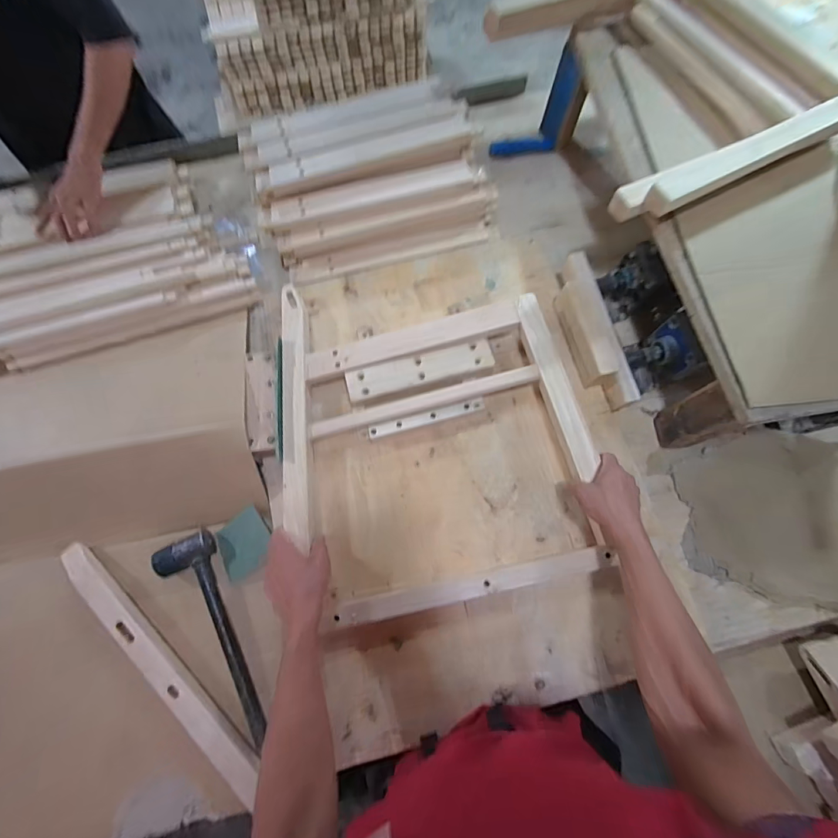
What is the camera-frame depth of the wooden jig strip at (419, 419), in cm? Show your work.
Edge pixels: (367, 435), (485, 403)
Actual span across the line of sight ≈ 21.0 cm
Span in the image = sqrt((485 - 367)^2 + (435 - 403)^2) = 122 px
Focal length ≈ 410 px
Distance = focal length * actual span / span in the image = 410 * 21.0 / 122 = 70.6 cm
